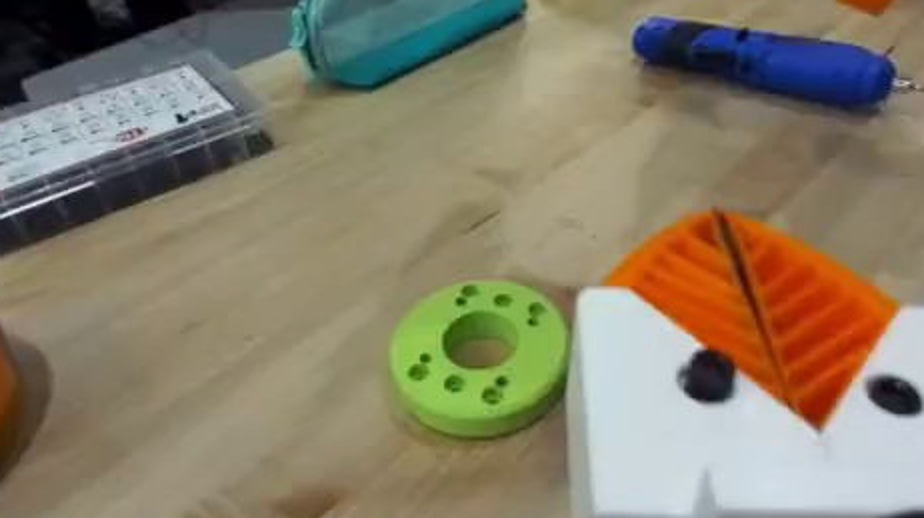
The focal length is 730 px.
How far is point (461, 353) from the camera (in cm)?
37.6
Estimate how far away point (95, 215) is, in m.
0.47
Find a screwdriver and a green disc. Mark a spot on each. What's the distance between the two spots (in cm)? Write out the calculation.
Screwdriver: pixel (821, 71), depth ~ 55.2 cm
Green disc: pixel (475, 399), depth ~ 33.4 cm
Difference across the image ~ 30.8 cm
Depth difference = 55.2 - 33.4 = 21.8 cm
Straight-line distance = sqrt(difference across the image**2 + depth difference**2) = sqrt(30.8**2 + 21.8**2) = 37.7 cm
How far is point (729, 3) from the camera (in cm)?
73.9
